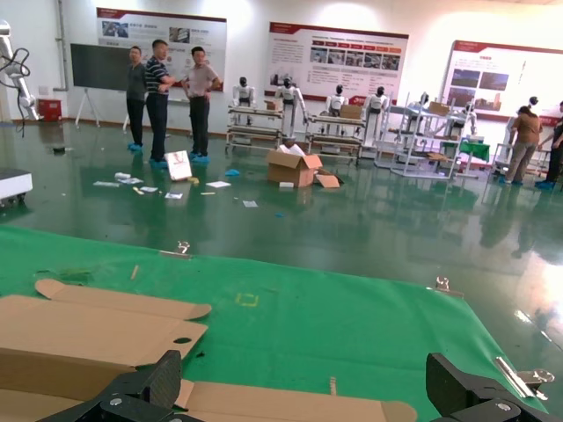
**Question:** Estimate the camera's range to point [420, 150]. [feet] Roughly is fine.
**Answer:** 18 ft

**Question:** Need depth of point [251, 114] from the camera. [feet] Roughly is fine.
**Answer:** 19 ft

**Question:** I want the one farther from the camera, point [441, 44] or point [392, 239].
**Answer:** Point [441, 44]

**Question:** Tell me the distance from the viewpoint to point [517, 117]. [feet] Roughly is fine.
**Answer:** 16 ft

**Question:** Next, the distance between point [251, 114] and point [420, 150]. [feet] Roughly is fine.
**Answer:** 9 ft

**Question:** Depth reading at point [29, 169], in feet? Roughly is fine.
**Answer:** 13 ft

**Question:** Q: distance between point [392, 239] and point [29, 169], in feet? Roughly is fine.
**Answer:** 13 ft

